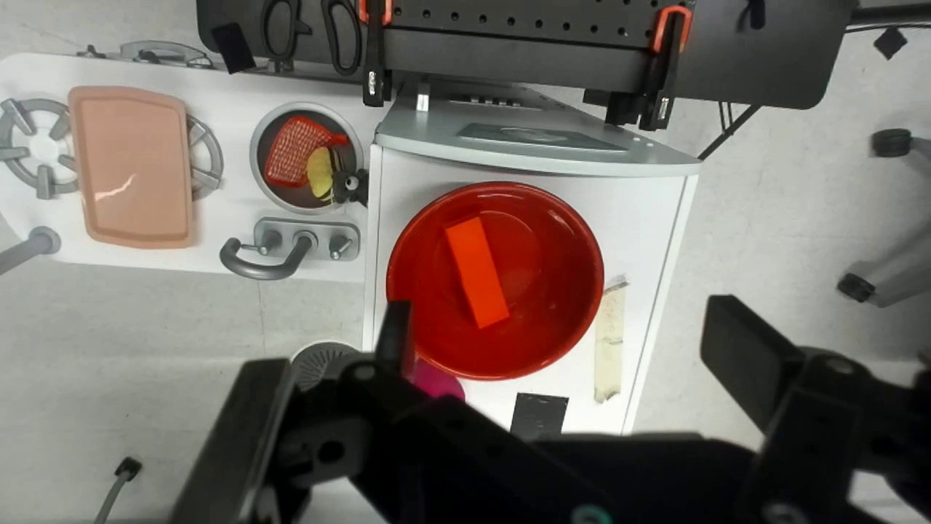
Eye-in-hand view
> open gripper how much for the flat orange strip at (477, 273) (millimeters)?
29 mm wide.
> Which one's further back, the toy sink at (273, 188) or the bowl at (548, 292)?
The toy sink sits farther back.
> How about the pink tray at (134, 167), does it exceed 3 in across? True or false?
True.
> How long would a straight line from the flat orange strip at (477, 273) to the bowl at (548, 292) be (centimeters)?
I'd say 6.0 cm.
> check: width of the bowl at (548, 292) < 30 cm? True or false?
True.
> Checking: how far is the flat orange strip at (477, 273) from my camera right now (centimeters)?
Approximately 41.9 cm.
